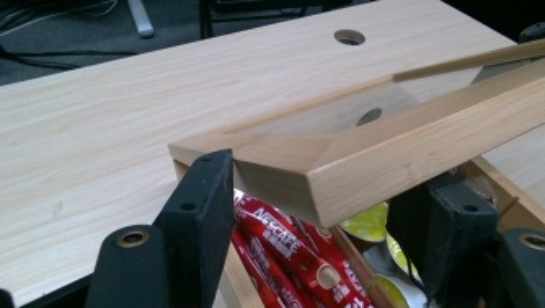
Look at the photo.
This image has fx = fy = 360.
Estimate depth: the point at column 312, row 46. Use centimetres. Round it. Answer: About 54cm.
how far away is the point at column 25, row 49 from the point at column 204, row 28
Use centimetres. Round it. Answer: Close to 92cm.
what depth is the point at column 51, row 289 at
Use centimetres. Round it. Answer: Its depth is about 28cm.
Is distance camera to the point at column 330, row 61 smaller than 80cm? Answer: Yes.
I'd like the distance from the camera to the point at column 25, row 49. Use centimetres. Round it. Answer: Somewhere near 162cm.
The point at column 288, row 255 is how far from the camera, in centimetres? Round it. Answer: Approximately 22cm.
